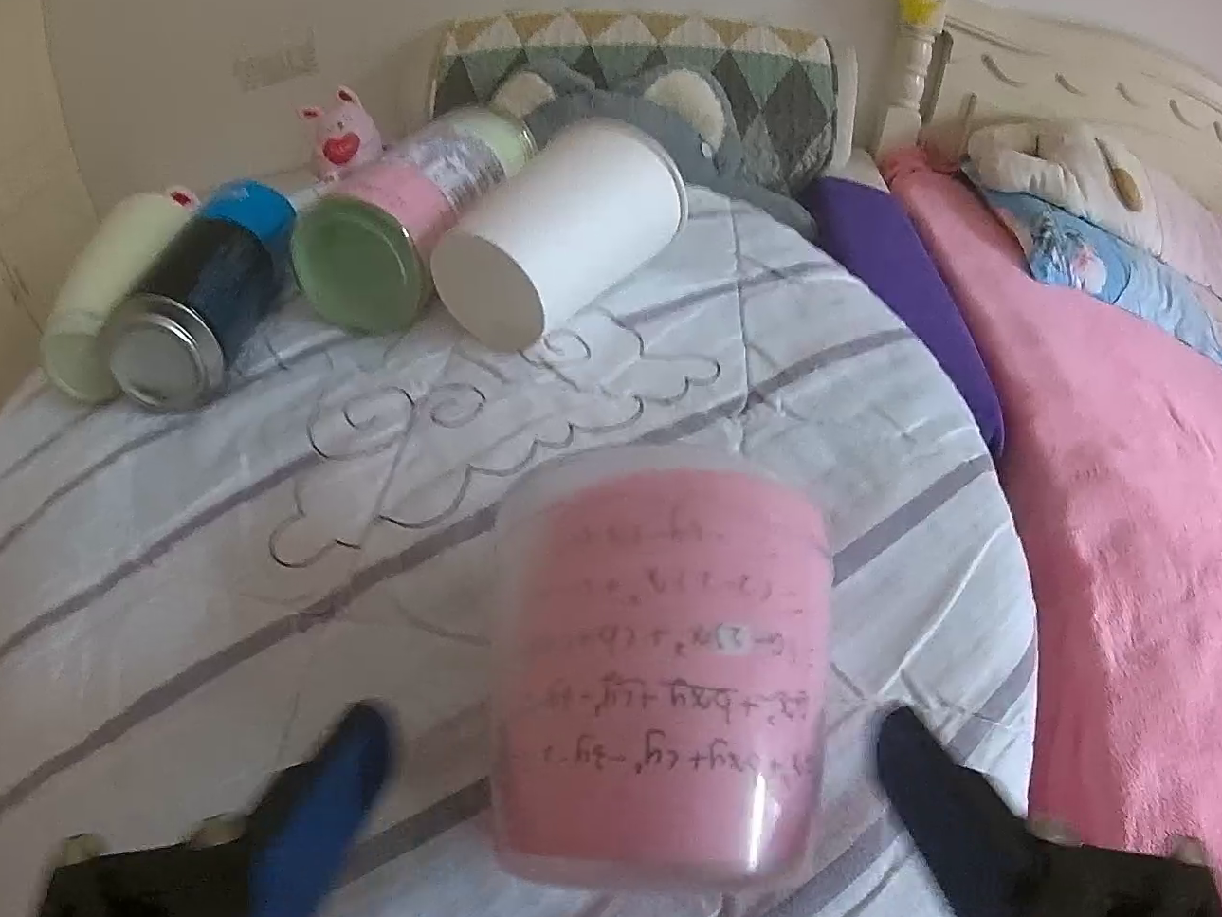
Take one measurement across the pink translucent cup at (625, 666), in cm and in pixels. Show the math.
Physical size ≈ 5.9 cm
Endpoints: (494, 662), (829, 674)
Apparent size = sqrt((829 - 494)^2 + (674 - 662)^2) = 335 px
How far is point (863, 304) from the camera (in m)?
0.241
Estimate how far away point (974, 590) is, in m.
0.154
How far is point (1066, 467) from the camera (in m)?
0.411
